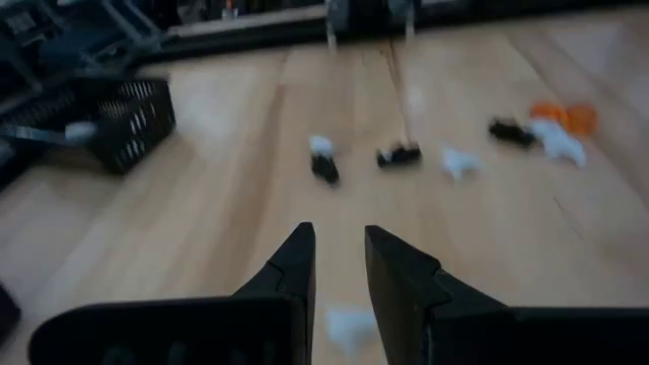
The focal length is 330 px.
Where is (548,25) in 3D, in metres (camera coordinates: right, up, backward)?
(0.280, 0.202, -0.411)

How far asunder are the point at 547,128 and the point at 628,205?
76 mm

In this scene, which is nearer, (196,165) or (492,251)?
(492,251)

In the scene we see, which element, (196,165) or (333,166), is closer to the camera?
(333,166)

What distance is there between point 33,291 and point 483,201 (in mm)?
310

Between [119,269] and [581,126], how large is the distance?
35.6 cm

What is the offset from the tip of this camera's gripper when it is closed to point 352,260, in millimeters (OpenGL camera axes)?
(6, -27, -92)

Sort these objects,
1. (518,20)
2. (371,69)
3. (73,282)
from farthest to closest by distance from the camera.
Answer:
(518,20) → (371,69) → (73,282)

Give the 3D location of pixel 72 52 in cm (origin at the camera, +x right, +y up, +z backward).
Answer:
(-141.1, 74.0, -180.2)

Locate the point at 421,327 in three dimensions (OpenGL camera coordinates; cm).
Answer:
(1.9, -2.8, -6.4)

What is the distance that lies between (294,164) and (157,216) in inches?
4.57

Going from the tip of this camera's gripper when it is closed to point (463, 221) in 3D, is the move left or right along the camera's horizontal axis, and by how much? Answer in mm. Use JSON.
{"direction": "right", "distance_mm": 78}

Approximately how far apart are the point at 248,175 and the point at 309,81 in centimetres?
17.0

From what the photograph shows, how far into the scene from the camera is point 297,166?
0.277 meters

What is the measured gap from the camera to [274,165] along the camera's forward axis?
282 mm

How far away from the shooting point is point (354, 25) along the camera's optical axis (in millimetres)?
455

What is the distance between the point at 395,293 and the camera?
7.7 centimetres

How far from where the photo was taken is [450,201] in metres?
0.225

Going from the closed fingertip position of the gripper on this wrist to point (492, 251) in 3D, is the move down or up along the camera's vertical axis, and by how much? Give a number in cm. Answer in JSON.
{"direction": "down", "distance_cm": 2.0}

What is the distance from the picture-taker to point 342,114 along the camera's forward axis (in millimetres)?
328

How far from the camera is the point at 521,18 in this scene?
0.436 metres

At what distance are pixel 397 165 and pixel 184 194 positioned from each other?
0.176 m

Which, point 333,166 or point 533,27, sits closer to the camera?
point 333,166

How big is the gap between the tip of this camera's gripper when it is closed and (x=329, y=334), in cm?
8.2

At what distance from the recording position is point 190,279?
20.9 cm

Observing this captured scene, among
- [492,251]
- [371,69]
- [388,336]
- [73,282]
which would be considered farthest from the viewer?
[371,69]

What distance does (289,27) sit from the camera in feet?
1.652
